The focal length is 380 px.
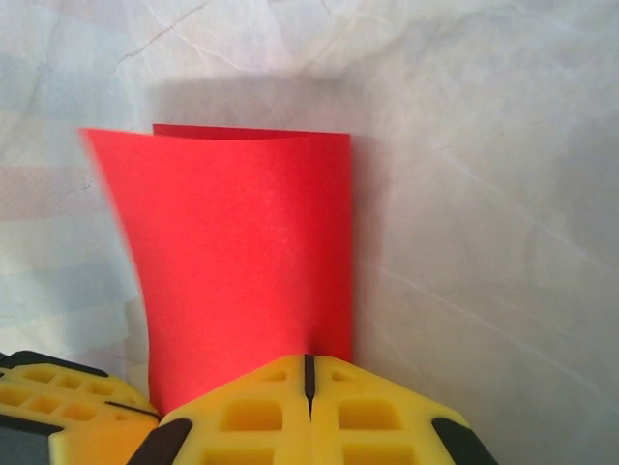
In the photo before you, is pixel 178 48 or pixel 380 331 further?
pixel 178 48

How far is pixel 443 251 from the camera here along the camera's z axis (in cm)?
7.6

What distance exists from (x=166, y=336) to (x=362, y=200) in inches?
3.93

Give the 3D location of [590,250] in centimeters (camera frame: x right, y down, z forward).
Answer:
(4.6, 0.3, 6.1)

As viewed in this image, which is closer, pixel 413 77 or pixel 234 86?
pixel 413 77

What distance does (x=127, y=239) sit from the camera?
157 mm

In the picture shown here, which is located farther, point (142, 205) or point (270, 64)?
point (142, 205)

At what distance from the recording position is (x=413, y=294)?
81mm

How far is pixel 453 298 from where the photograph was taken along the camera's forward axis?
0.076 metres

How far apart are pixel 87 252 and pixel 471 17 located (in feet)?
0.621

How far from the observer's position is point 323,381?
7.6cm

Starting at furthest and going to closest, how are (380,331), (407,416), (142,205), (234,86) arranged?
(142,205) > (234,86) > (380,331) > (407,416)

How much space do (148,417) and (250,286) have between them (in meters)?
0.088

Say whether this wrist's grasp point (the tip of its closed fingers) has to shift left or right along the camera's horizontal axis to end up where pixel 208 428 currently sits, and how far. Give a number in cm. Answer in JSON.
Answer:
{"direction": "left", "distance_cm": 1.7}

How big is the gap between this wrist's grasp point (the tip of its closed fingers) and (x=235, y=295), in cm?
3.3

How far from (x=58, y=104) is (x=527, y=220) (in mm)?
216

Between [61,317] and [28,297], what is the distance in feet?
0.196

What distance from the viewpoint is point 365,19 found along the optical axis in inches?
3.20

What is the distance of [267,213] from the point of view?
91mm

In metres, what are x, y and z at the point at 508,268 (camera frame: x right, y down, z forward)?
(0.037, 0.006, 0.069)

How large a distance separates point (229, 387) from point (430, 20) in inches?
3.19

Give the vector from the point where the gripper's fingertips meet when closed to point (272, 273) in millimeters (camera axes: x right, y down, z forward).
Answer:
(-10, -25, 4)

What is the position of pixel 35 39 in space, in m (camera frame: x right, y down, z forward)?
(-0.143, -0.103, 0.200)

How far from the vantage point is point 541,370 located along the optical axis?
0.067 m

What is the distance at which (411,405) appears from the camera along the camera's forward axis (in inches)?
2.62

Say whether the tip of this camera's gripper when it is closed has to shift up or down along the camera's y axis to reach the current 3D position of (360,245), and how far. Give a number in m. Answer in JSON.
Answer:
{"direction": "up", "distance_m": 0.032}

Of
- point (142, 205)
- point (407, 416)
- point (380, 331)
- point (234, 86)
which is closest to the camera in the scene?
point (407, 416)
